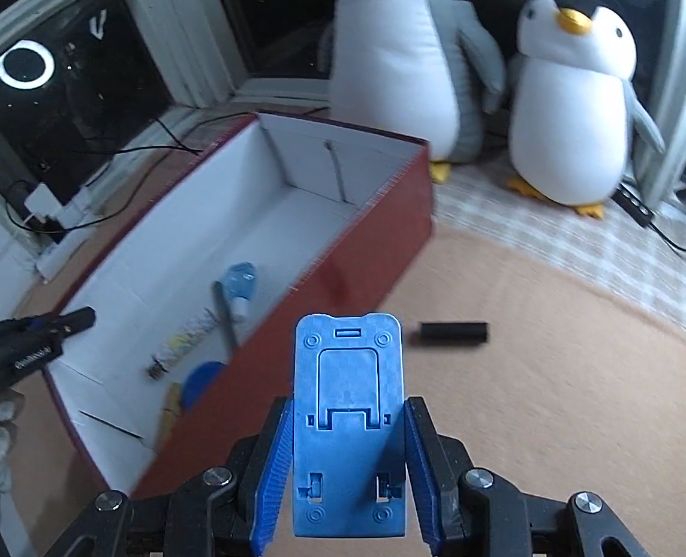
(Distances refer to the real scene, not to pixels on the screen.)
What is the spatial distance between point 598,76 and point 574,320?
20.8 cm

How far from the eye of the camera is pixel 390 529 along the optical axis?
90mm

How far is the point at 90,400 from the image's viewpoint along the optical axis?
9.62 inches

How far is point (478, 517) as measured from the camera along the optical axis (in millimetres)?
60

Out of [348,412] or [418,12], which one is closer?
[348,412]

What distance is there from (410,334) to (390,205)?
4.02 inches

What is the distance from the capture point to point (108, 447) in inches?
7.84

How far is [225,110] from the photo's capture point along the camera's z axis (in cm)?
60.2

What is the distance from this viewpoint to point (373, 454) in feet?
0.328

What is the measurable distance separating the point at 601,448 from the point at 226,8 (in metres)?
0.775

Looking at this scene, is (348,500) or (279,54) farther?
(279,54)

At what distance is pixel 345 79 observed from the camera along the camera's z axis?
351 millimetres

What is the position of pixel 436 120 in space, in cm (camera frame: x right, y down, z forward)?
(9.0, -15.5, 32.9)

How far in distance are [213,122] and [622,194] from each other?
2.042 feet

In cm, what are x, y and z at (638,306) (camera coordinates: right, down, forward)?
(26.0, 1.8, 24.8)

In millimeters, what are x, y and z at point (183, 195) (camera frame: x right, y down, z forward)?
(-148, -79, 315)

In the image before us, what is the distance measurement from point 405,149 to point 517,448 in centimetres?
23.2

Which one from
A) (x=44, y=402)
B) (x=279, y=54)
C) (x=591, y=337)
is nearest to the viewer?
(x=591, y=337)

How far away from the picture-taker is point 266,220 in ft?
1.276

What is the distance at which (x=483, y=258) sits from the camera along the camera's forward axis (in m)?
0.309

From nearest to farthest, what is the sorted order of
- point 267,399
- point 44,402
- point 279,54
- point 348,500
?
1. point 348,500
2. point 267,399
3. point 44,402
4. point 279,54

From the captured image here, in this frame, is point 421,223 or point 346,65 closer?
point 421,223

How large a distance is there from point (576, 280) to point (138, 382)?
1.349 ft
